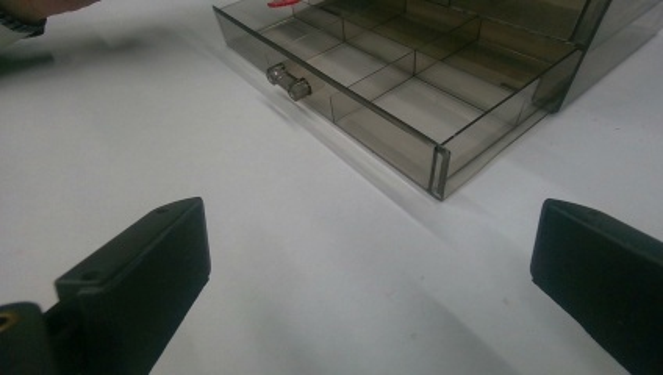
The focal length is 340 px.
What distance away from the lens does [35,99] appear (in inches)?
9.67

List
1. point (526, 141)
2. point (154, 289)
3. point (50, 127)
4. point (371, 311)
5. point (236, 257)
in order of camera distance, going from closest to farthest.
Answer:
1. point (154, 289)
2. point (371, 311)
3. point (236, 257)
4. point (526, 141)
5. point (50, 127)

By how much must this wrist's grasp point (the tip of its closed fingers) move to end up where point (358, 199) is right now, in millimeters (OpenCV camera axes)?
(4, -1, 45)

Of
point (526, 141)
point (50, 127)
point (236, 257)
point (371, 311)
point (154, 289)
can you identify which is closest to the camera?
point (154, 289)

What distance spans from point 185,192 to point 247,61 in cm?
13.1

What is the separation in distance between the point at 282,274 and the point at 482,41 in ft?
0.669

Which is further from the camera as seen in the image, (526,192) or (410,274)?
(526,192)

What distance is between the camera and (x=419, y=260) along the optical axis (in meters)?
0.134

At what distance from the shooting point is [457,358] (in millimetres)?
109

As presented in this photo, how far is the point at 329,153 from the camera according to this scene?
0.591 ft

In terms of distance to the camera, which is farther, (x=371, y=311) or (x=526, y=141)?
(x=526, y=141)

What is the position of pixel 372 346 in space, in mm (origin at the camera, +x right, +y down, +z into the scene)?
(14, 54, 114)

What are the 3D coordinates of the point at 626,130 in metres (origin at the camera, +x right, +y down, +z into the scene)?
(0.151, -0.029, 0.173)

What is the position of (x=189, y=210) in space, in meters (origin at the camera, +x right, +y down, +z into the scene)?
(-0.031, 0.005, 0.075)

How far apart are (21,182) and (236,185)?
0.124 m

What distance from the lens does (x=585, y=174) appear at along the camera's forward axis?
0.156 meters

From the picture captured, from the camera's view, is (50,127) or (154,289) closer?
(154,289)

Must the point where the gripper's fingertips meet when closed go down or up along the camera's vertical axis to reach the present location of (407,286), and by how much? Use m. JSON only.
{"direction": "down", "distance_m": 0.031}

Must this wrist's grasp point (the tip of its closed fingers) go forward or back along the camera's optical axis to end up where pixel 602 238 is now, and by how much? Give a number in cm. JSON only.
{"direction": "back", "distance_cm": 4.5}

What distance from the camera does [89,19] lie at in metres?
0.347

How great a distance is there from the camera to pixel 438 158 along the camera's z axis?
136mm

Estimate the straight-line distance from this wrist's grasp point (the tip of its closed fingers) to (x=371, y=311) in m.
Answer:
0.040

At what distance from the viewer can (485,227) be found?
14.2 cm

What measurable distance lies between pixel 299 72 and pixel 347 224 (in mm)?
98

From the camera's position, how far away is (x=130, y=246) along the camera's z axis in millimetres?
61

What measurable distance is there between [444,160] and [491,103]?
0.286ft

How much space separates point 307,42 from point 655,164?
0.750 ft
